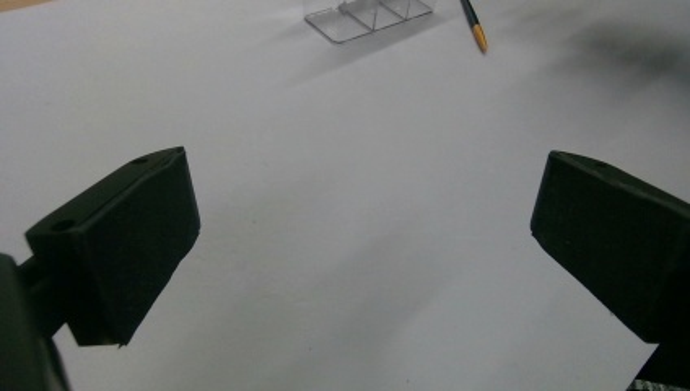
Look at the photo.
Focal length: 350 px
| straight-line distance the spot at (x=537, y=168) to the box at (x=370, y=18) | 0.20 meters |
| depth to the pen at (x=474, y=25) | 0.34 meters |
| farthest of the box at (x=370, y=18) and the spot at (x=349, y=308) | the box at (x=370, y=18) |
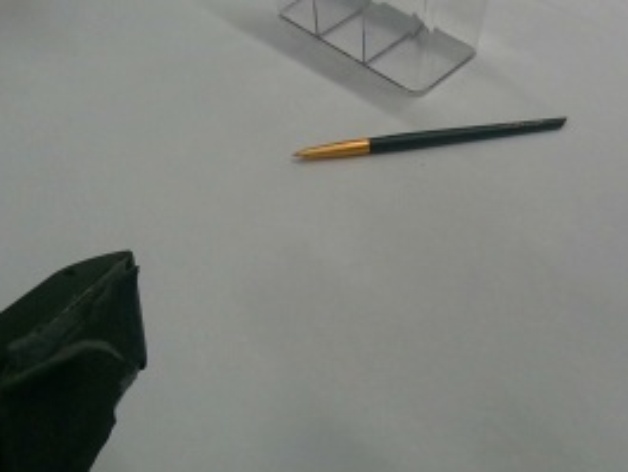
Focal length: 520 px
| straight-line distance the spot at (x=496, y=200) to the box at (x=387, y=22) | 0.11 meters |
| depth to the box at (x=387, y=22) | 0.27 meters |
